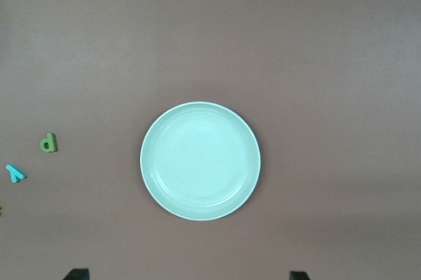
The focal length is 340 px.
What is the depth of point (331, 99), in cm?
55.3
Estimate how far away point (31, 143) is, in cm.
58.9
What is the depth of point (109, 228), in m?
0.606
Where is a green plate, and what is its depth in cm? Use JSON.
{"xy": [201, 161], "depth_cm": 57.4}
